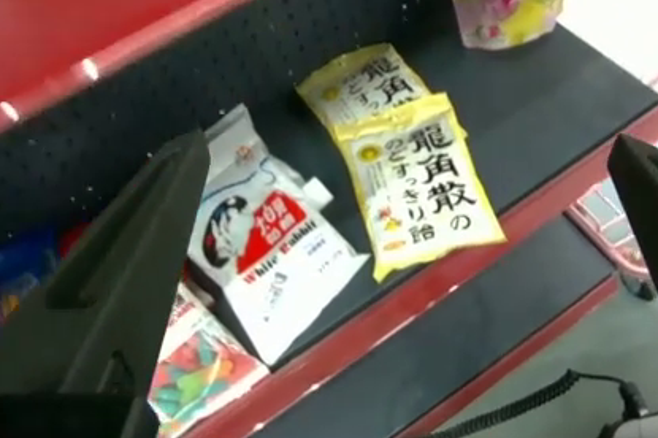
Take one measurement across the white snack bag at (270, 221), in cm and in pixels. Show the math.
Actual size: about 12.6 cm
Endpoints: (207, 274), (306, 193)
Apparent size = sqrt((306 - 207)^2 + (274 - 193)^2) = 128 px
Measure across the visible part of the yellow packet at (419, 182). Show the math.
Actual size: about 12.4 cm
Endpoints: (360, 202), (473, 165)
Apparent size = sqrt((473 - 360)^2 + (202 - 165)^2) = 119 px
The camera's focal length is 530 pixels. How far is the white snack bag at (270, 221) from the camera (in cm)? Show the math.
Depth = focal length * actual size / apparent size = 530 * 12.6 / 128 = 52.2 cm
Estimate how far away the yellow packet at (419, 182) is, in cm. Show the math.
Depth = focal length * actual size / apparent size = 530 * 12.4 / 119 = 55.2 cm
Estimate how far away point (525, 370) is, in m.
0.93
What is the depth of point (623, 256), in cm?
89.1
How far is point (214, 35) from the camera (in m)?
0.56
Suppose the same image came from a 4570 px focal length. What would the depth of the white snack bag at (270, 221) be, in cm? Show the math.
Depth = focal length * actual size / apparent size = 4570 * 12.6 / 128 = 449.9 cm
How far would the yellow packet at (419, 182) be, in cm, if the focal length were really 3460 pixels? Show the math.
Depth = focal length * actual size / apparent size = 3460 * 12.4 / 119 = 360.5 cm
